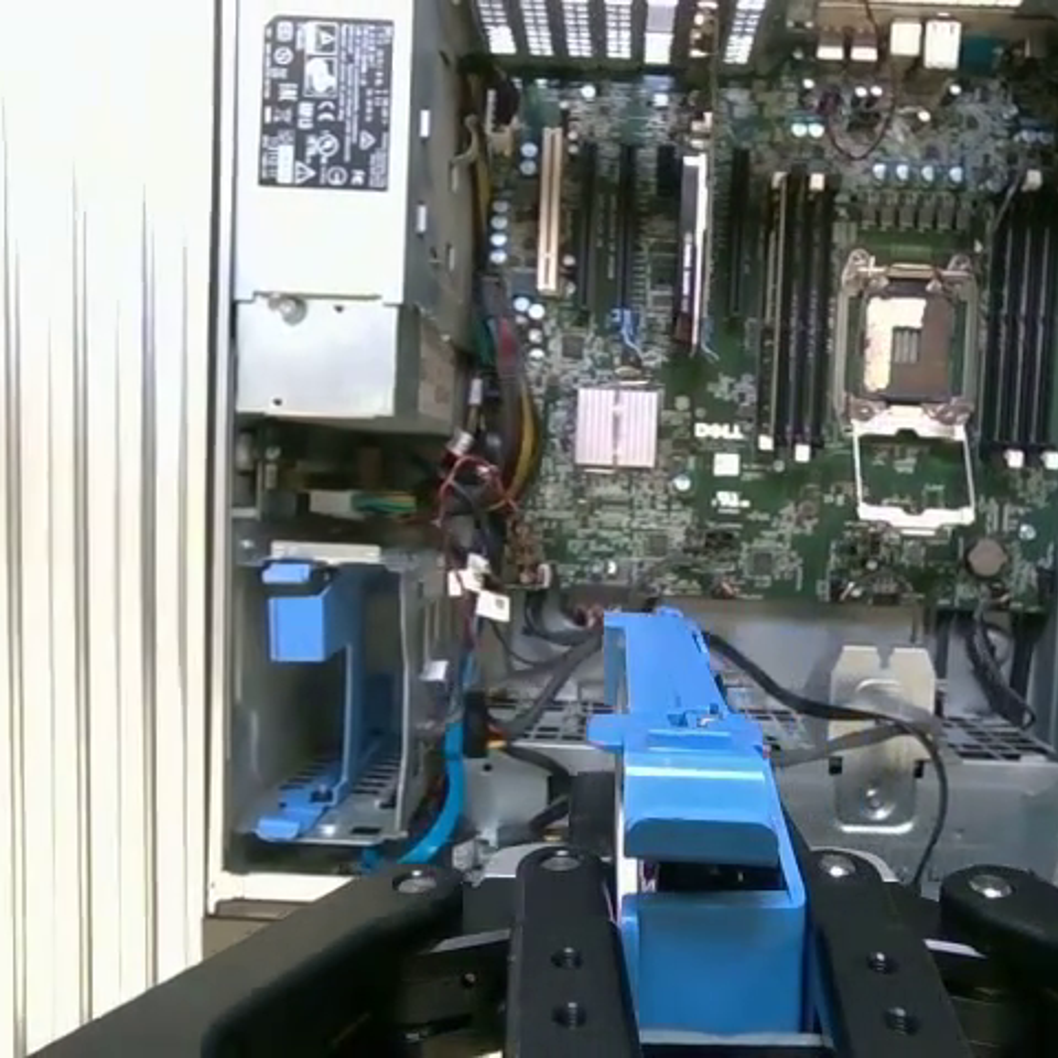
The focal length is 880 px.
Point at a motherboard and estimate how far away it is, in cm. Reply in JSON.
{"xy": [787, 285], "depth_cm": 48.0}
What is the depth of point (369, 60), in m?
0.33
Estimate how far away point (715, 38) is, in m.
0.41
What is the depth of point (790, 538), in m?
0.49
